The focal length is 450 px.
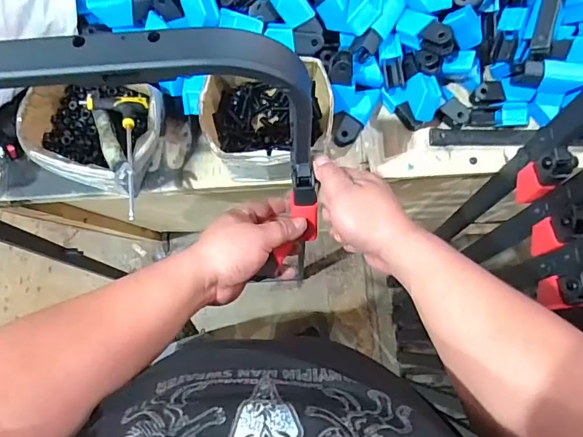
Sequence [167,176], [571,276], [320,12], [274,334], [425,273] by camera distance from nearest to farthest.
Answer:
[425,273] < [571,276] < [320,12] < [167,176] < [274,334]

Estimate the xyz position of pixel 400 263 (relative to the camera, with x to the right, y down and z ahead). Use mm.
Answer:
(94, 39, 399)

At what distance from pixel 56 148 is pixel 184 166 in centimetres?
16.8

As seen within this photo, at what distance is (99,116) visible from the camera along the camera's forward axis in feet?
1.859

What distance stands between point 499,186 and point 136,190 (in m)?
0.478

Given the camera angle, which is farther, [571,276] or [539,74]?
[539,74]

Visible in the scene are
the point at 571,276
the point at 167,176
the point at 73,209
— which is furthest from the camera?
the point at 73,209

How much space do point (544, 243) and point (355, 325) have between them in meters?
0.858

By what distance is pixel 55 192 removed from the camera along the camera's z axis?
614 mm

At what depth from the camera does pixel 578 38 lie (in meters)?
0.611

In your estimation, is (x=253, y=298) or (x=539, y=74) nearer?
(x=539, y=74)

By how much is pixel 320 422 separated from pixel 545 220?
15.09 inches

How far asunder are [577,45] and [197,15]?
0.492 meters

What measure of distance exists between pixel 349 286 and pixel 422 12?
0.889 meters

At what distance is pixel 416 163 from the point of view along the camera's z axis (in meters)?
0.613

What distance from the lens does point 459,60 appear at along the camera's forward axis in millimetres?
585

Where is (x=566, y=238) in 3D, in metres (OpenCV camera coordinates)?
(0.281, 0.020, 0.475)

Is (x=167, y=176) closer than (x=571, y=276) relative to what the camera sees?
No

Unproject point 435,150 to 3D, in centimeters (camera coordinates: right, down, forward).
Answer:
(19.5, -9.2, 62.0)

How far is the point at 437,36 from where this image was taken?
538 millimetres

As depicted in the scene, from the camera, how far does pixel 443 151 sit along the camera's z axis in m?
0.619

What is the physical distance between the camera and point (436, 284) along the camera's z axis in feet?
1.211

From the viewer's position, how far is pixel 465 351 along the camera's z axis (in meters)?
0.346
